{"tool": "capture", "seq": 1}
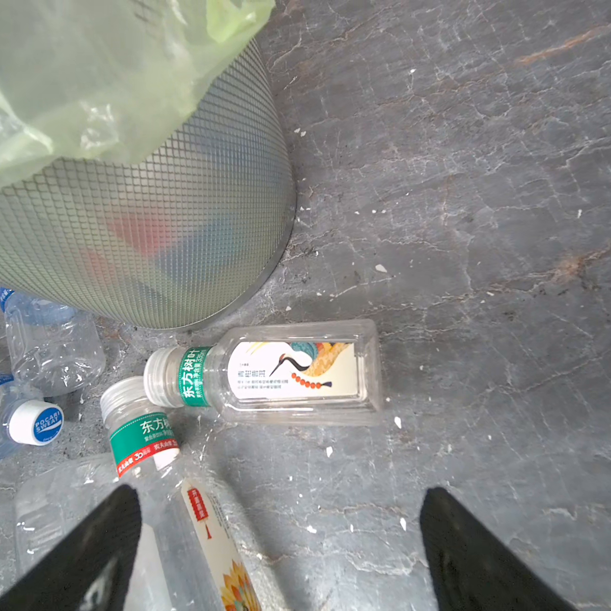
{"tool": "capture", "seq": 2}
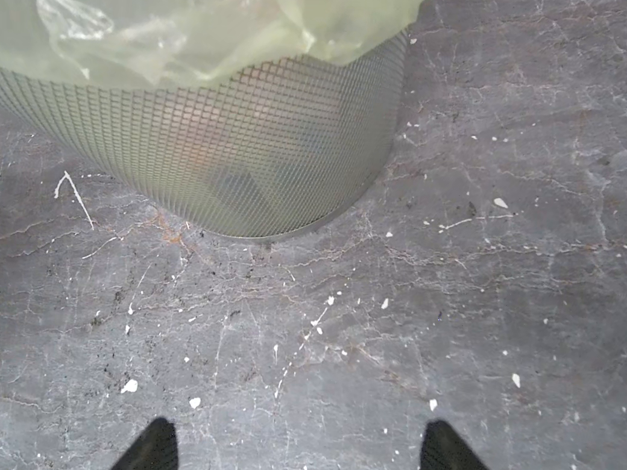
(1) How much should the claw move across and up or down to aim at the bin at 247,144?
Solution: Adjust 21 mm left and 30 mm up.
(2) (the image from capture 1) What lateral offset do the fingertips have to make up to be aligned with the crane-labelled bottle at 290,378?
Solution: 7 mm right or so.
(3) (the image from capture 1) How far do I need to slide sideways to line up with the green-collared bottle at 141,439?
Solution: That's 92 mm left.
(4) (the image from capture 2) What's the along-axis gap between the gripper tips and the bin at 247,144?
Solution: Close to 110 mm.
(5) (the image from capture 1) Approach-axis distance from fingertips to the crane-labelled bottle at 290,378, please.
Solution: Around 98 mm forward.
